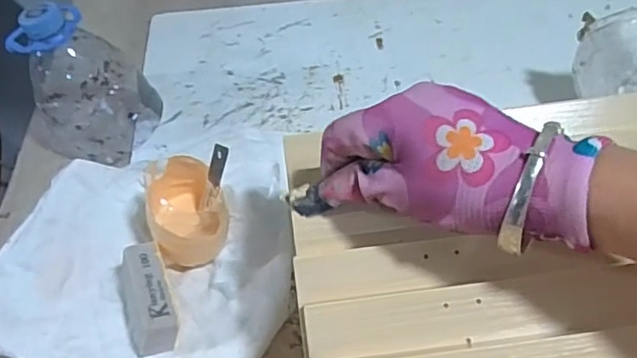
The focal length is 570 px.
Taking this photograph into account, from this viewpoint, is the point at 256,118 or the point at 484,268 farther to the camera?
the point at 256,118

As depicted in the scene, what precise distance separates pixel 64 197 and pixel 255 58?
0.236 m

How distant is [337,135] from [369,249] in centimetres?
6.6

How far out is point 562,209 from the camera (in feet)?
0.795

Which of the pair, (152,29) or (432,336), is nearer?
(432,336)

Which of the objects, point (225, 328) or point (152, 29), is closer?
point (225, 328)

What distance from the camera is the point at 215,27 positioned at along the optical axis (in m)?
0.629

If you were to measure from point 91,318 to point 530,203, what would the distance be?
317 millimetres

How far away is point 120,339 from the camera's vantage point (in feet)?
1.321

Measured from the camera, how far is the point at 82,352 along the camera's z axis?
1.299 feet

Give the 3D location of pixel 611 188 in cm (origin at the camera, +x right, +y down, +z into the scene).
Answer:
(11.9, 0.4, 23.3)

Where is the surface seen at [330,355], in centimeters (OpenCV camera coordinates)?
(0.6, 8.8, 28.7)

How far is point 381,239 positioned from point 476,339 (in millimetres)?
74

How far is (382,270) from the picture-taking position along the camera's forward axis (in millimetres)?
310

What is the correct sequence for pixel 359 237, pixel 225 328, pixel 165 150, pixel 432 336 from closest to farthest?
pixel 432 336 < pixel 359 237 < pixel 225 328 < pixel 165 150

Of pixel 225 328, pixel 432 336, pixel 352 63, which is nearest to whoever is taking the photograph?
pixel 432 336

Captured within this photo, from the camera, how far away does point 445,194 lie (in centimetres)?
26.3

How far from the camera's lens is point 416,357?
0.277m

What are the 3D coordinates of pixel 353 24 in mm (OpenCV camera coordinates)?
(38, -166, 616)

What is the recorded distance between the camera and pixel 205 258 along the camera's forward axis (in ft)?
1.421

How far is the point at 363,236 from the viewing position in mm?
329

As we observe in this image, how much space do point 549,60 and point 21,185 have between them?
0.509 metres
